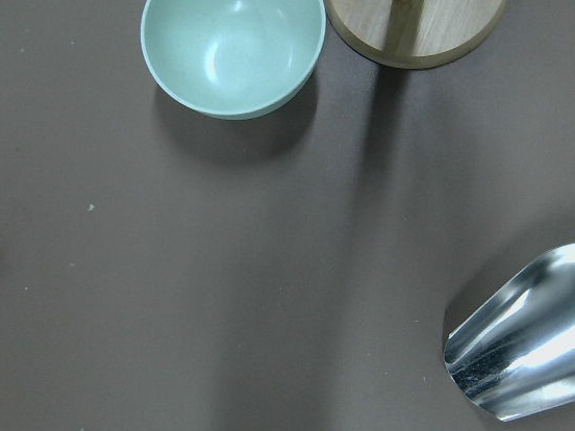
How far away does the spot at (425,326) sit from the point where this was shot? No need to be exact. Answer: 35 cm
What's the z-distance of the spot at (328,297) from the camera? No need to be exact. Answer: 37 cm
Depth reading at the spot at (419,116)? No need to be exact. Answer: 38 cm
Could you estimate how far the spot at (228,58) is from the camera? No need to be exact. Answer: 40 cm
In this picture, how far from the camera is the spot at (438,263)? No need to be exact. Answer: 36 cm
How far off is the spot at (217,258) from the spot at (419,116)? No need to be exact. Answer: 19 cm
